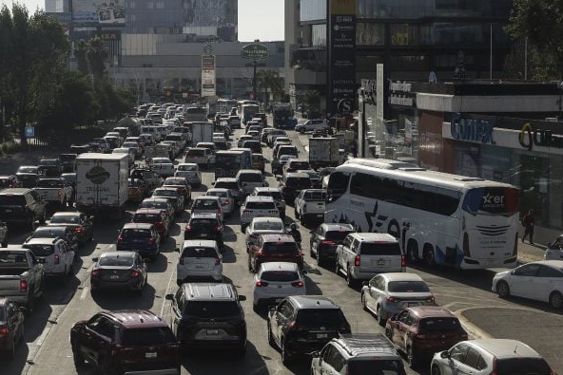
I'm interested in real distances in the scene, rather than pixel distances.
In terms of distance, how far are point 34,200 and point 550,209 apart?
22462mm

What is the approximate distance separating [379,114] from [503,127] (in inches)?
988

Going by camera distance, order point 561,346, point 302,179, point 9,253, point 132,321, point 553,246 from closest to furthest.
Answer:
point 132,321 < point 561,346 < point 9,253 < point 553,246 < point 302,179

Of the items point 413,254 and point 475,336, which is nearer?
point 475,336

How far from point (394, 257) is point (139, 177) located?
2994 centimetres

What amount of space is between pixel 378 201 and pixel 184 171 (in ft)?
83.2

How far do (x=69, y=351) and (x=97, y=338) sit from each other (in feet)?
10.7

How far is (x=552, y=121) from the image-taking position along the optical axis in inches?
1882

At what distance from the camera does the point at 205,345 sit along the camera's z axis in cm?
2391

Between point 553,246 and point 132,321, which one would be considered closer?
point 132,321

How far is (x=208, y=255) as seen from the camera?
3365cm

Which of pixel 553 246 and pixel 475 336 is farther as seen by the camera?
pixel 553 246

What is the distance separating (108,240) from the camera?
45.9 metres

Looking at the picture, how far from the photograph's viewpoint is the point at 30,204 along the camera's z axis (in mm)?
48057

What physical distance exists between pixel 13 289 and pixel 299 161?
42149mm

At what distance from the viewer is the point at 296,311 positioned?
77.9 feet

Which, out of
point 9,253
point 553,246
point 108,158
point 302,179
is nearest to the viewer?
point 9,253

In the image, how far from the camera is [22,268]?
98.0ft

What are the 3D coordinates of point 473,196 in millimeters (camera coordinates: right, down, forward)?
(6430, 287, 36639)

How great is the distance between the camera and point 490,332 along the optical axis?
89.9 ft

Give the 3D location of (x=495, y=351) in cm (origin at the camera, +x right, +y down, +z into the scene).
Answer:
(384, 295, 1955)

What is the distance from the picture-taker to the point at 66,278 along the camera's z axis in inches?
1393

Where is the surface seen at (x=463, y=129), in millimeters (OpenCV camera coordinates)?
(8731, -2781, 52368)
